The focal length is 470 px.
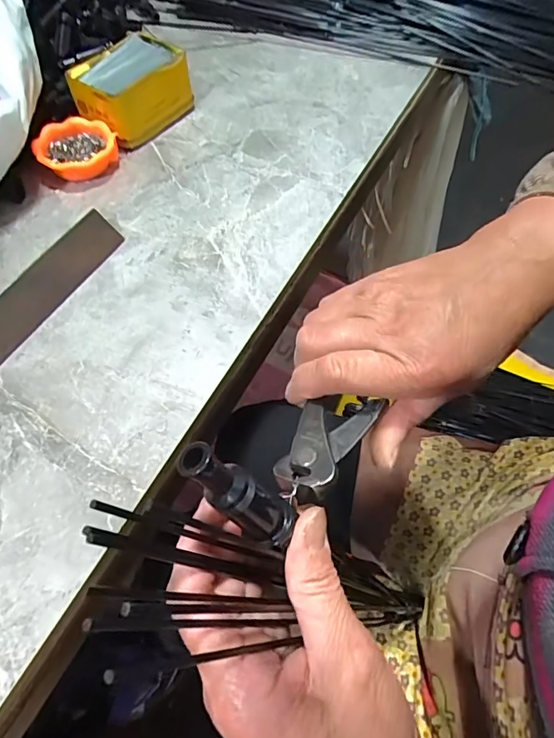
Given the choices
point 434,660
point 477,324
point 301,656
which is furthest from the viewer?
point 434,660

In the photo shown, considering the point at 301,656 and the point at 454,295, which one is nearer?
the point at 301,656

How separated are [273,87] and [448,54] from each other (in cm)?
24.5

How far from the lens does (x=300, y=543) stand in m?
0.20

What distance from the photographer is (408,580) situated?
48.1cm

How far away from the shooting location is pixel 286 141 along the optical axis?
52.7 centimetres

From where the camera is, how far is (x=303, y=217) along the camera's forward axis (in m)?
0.46

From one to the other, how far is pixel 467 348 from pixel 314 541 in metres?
0.11

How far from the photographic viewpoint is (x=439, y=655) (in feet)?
1.18

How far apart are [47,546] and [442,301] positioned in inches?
10.87

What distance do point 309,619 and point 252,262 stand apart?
31.0 centimetres

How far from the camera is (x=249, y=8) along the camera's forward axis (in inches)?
27.92

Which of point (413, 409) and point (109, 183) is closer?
point (413, 409)

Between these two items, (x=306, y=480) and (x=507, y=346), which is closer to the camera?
(x=306, y=480)

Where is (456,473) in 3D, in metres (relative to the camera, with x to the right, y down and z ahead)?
(0.177, 0.103, 0.467)

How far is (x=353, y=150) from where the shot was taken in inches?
20.36

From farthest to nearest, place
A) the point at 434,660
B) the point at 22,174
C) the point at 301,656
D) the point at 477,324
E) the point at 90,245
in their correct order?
1. the point at 22,174
2. the point at 90,245
3. the point at 434,660
4. the point at 477,324
5. the point at 301,656

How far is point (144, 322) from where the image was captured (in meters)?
0.39

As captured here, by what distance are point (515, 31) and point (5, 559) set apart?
33.16 inches

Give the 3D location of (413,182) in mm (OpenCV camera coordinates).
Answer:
(282, -385, 976)

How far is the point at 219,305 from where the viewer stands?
15.77 inches

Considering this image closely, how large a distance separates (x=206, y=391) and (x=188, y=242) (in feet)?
0.54

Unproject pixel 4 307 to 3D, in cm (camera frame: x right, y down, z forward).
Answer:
(-21.8, -4.9, 37.9)
